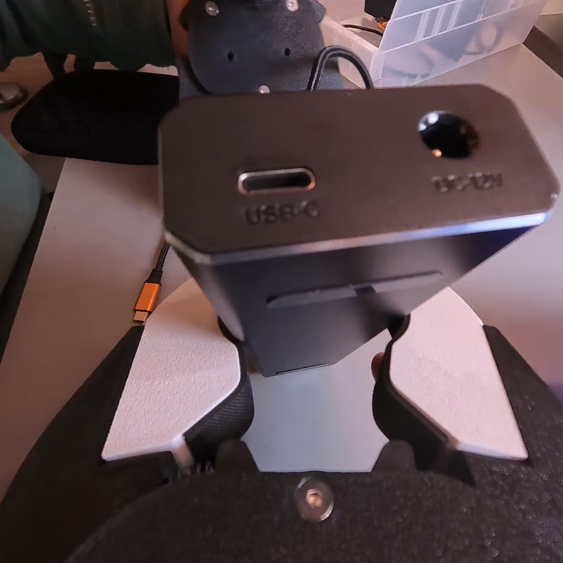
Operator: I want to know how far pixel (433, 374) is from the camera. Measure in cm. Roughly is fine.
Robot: about 7cm
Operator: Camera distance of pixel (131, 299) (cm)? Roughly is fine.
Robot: about 23cm
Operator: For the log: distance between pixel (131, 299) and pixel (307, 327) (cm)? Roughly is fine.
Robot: about 19cm
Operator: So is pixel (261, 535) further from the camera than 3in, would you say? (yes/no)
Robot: no
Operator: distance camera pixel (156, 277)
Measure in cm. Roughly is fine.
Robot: about 23cm
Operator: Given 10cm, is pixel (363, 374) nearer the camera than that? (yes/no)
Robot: no
